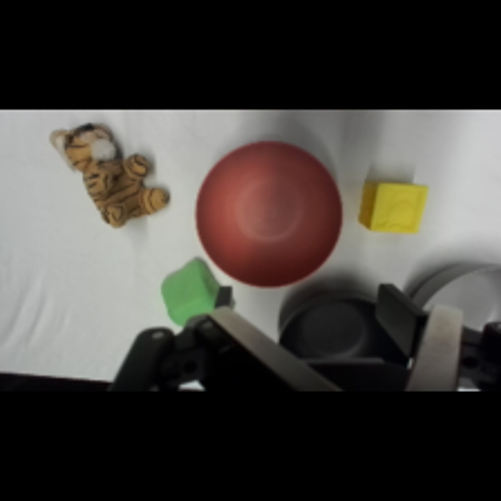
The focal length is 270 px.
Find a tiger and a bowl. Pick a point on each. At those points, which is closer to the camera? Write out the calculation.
Tiger: pixel (110, 173), depth ~ 31.2 cm
Bowl: pixel (269, 213), depth ~ 37.3 cm
Compare the depths: 31.2 < 37.3
Closer: tiger
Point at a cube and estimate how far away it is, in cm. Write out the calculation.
Position in the image: (394, 206)
Edges: (391, 230), (395, 181)
Span in the image = sqrt((395 - 391)**2 + (230 - 181)**2) = 49 px
Real span ~ 5.7 cm
Depth = focal length * real span / span in the image = 270 * 5.7 / 49 = 31.4 cm
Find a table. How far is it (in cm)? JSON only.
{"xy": [68, 291], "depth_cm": 44.4}
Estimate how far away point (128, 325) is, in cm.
45.6
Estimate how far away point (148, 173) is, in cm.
37.6
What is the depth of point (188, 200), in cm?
38.3
